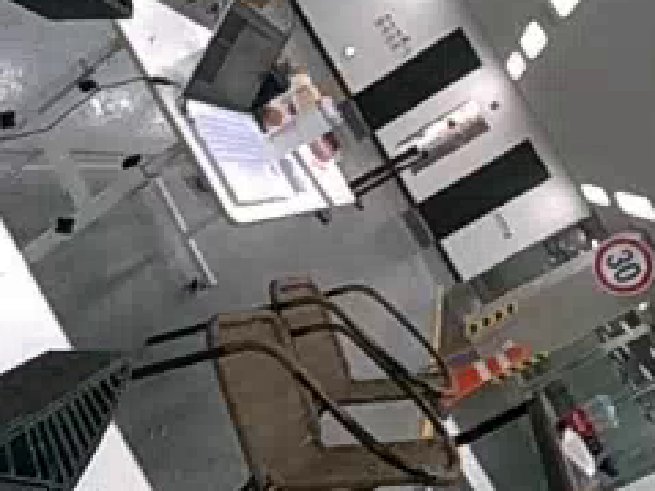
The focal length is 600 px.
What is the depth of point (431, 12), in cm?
871.5
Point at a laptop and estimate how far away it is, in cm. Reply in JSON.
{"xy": [248, 39], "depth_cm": 130.1}
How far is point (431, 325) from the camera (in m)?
6.51
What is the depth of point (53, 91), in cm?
128.0
